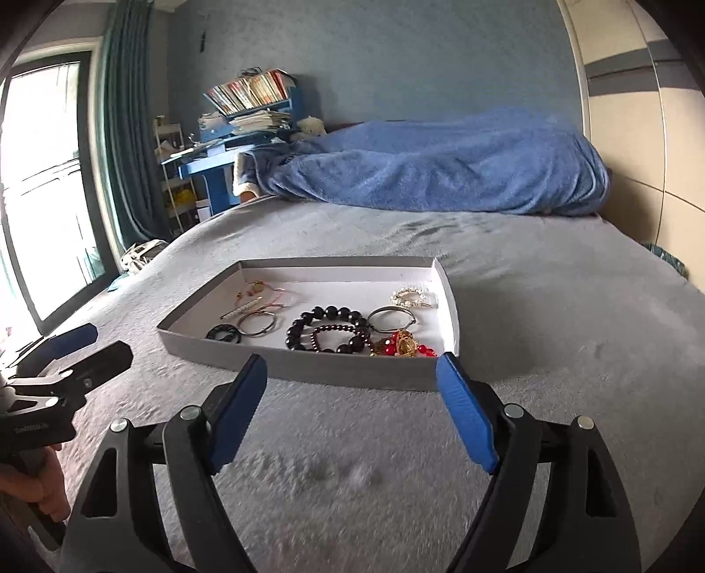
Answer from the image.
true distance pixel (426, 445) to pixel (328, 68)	1900 mm
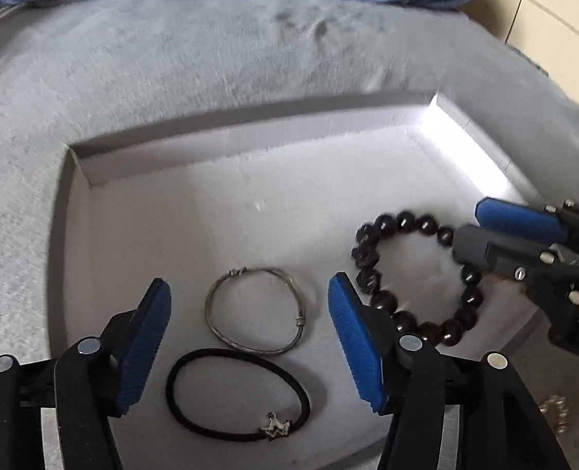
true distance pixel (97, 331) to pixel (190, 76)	236 mm
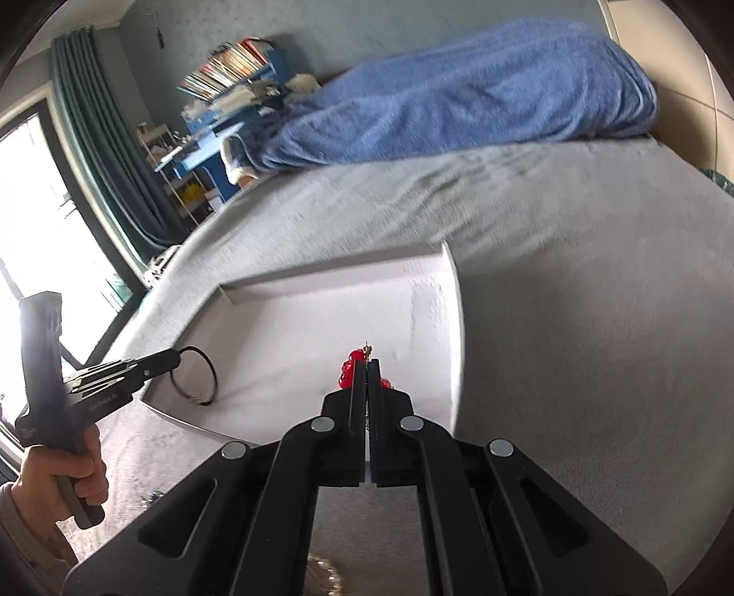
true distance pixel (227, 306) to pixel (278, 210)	334 mm
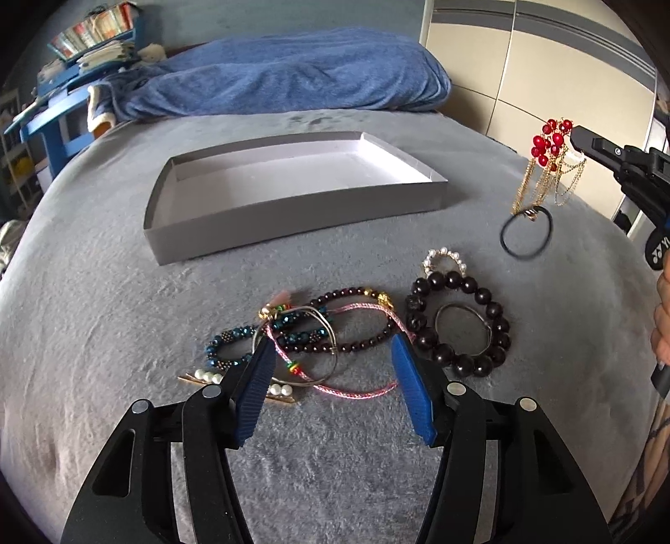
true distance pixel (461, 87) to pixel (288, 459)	1913 mm
